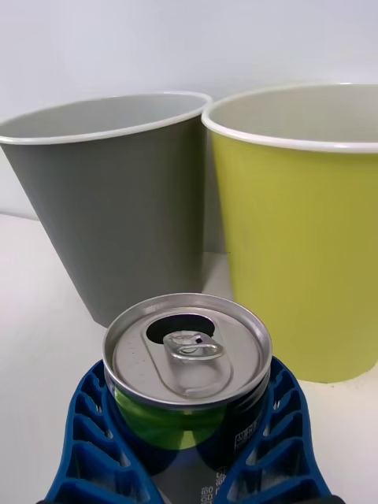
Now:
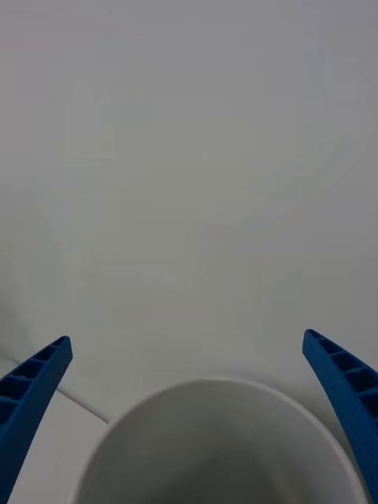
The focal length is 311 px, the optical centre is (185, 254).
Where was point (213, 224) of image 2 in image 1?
out of view
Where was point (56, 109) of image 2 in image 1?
out of view
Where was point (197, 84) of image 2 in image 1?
out of view
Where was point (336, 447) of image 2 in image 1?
[201, 96]
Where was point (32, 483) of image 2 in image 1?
out of view
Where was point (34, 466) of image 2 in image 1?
out of view
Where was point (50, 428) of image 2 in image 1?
out of view
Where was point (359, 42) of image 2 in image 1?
out of view
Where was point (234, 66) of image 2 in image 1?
out of view
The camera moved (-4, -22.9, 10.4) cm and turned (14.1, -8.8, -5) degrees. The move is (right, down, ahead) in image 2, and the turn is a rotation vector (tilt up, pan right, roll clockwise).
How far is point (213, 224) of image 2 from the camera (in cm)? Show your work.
Same point in image 1: out of view, so can't triangulate
Estimated depth ≈ 29.2 cm
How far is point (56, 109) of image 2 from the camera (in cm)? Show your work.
Same point in image 1: out of view, so can't triangulate
Estimated depth ≈ 36.0 cm
